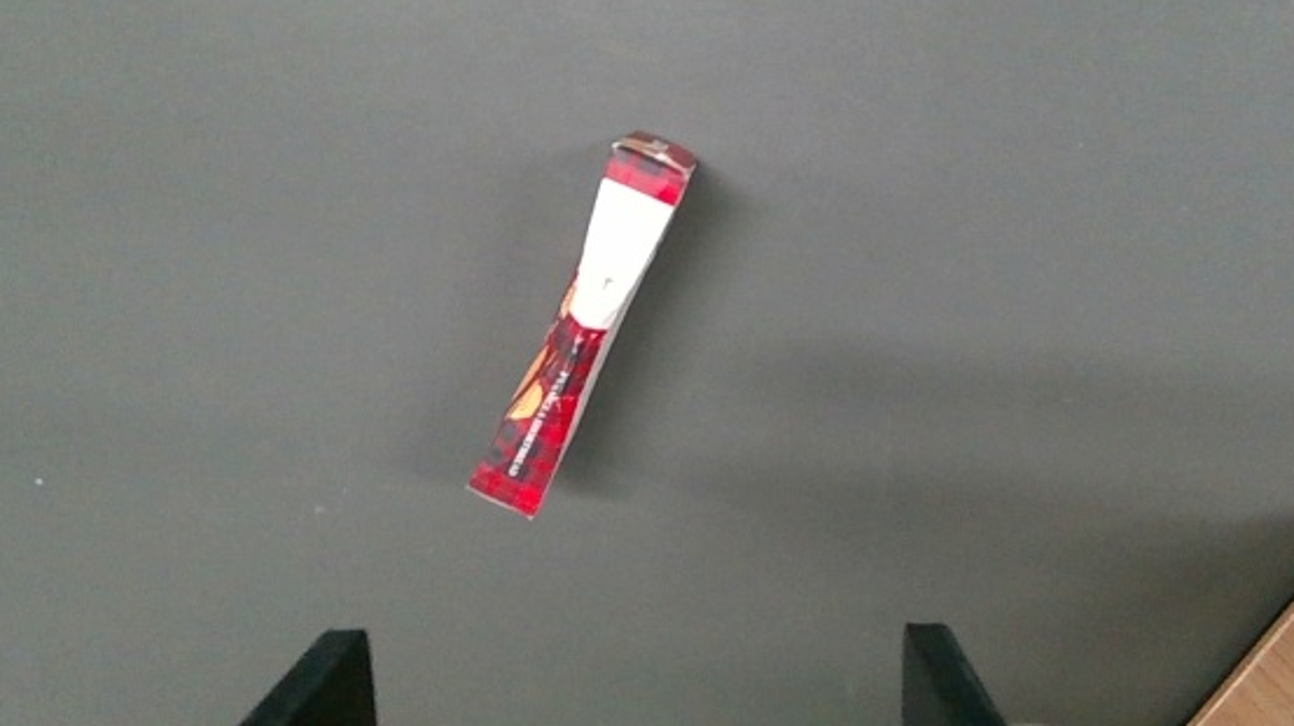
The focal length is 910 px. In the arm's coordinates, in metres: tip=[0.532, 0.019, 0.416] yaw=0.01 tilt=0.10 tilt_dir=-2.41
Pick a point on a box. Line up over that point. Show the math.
Box: pixel (582, 325)
Going straight down, the gripper lands at: (722, 278)
Error right in the image ≈ -0.067 m
Error up in the image ≈ -0.007 m
Image right, in the arm's axes = (cos(yaw), sin(yaw)) = (cos(0.01), sin(0.01)) = (1.000, 0.010)
Image up, in the arm's axes = (-sin(yaw), cos(yaw)) = (-0.010, 1.000)
Move = error right · image right + error up · image up = -0.067 · (1.000, 0.010) + (-0.007) · (-0.010, 1.000) = (-0.067, -0.008) m
Goal = tip + move = (0.532, 0.019) + (-0.067, -0.008) = (0.465, 0.011) m
Distance to move = √((-0.067)² + (-0.008)²) = 0.067 m
Lined up before moving (within 0.02 m)? 0.067 ≥ 0.02, so no
